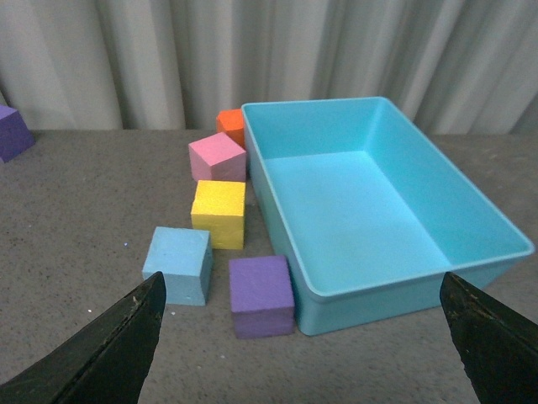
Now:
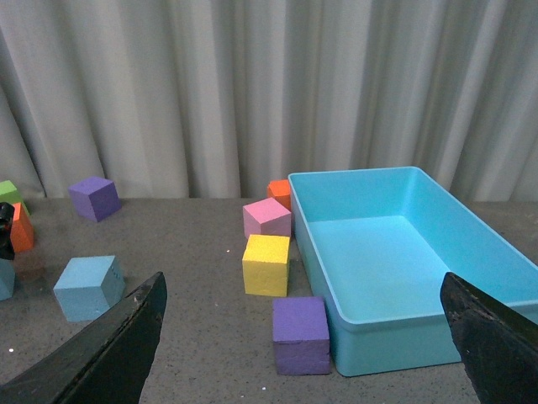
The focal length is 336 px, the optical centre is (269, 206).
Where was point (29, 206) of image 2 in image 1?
out of view
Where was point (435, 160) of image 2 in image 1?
[402, 88]
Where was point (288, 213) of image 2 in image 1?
[242, 152]
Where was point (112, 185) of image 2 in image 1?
[17, 115]
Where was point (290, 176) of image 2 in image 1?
[244, 107]
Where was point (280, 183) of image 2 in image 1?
[231, 114]
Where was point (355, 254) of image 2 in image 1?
[315, 196]
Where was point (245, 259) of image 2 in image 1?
[195, 212]
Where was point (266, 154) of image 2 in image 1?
[214, 76]
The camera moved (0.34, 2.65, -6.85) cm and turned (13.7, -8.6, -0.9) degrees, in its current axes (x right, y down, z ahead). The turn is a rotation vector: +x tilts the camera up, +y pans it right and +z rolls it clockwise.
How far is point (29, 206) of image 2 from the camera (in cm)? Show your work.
Same point in image 1: out of view, so can't triangulate
Estimated depth ≈ 69.2 cm
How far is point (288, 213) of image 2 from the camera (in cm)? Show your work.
Same point in image 1: (242, 152)
Lens distortion: small
Without the rotation = (242, 152) rotated by (-13.7, 8.6, 0.9) degrees = (293, 233)
Shift in y = 233 − 213 = 20 px
Pixels from centre = 233 − 206 = 27 px
Depth = (focal length × move down − pixels from centre × move ahead) ÷ shift = (336 × 2.65 − 27 × (-6.85)) ÷ 20 = (890.4 − (-184.95)) ÷ 20 = 1075.35 ÷ 20 = 53.8 cm
